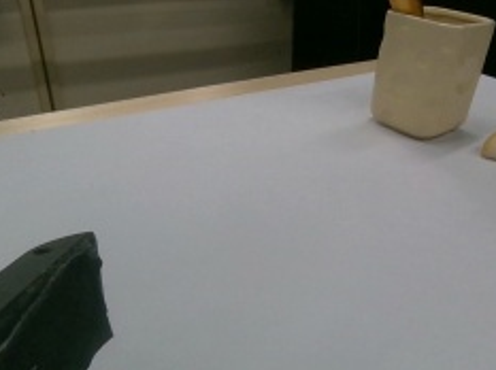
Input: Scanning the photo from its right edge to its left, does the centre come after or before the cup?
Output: After.
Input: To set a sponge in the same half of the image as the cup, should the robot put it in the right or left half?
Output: Right.
